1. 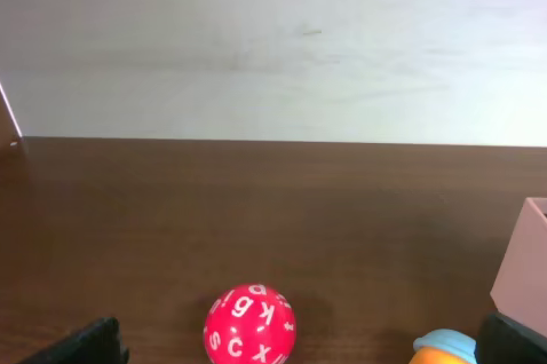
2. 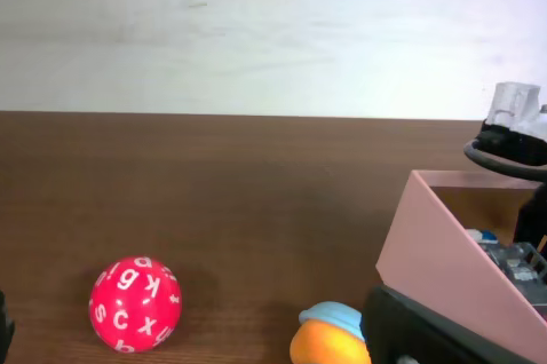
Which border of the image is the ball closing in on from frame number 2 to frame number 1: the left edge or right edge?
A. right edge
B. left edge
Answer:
A
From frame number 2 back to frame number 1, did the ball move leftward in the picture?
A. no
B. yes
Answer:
A
